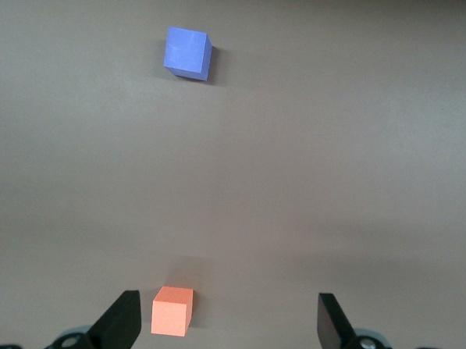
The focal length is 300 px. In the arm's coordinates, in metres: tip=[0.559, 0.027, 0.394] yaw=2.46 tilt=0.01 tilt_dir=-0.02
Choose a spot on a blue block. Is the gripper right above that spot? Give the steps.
Blue block: pixel (188, 54)
Going straight down, the gripper lands at: (246, 194)
Gap right in the image: about -0.084 m
Gap up in the image: about 0.228 m
Image right, in the arm's axes = (cos(yaw), sin(yaw)) = (cos(2.46), sin(2.46)) = (-0.777, 0.630)
Image up, in the arm's axes = (-sin(yaw), cos(yaw)) = (-0.630, -0.777)
Move = gap right * image right + gap up * image up = -0.084 * (-0.777, 0.630) + 0.228 * (-0.630, -0.777) = (-0.078, -0.230) m
Target = tip + move = (0.559, 0.027) + (-0.078, -0.230) = (0.481, -0.203) m
Distance to move = sqrt((-0.078)^2 + (-0.230)^2) = 0.243 m
Lined up (within 0.02 m)? 0.243 >= 0.02, so no
